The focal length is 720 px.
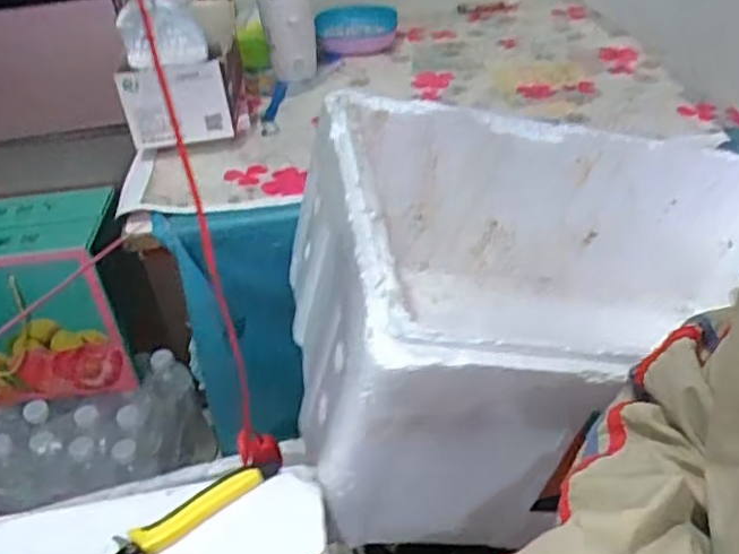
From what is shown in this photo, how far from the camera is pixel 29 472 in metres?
0.92

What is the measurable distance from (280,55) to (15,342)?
51.1 cm

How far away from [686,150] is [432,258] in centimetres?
29.0

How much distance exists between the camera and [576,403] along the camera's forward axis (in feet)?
1.51

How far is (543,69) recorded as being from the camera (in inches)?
39.11

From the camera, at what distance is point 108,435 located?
3.081ft

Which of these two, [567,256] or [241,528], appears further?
[567,256]

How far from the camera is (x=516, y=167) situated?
2.362ft

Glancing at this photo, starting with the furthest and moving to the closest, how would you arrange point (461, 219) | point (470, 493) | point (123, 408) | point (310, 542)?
point (123, 408) → point (461, 219) → point (470, 493) → point (310, 542)

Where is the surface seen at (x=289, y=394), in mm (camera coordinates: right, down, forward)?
(-94, 139, 854)

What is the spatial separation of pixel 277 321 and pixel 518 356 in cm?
42.8

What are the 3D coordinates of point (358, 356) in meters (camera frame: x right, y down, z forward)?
(-0.007, 0.050, 0.452)

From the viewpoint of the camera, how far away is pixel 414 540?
0.56m

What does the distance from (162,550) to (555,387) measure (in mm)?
271

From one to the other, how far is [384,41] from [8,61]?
50.6cm

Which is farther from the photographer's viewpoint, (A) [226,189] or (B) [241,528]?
(A) [226,189]

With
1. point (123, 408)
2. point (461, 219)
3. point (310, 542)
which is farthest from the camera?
point (123, 408)

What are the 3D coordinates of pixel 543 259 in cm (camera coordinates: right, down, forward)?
(19.5, -1.9, 80.1)

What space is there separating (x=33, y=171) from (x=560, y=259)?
0.69 meters

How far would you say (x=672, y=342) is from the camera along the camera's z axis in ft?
1.22

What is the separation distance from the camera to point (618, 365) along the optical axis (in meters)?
0.45

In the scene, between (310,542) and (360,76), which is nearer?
(310,542)

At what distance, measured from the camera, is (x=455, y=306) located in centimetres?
80.0
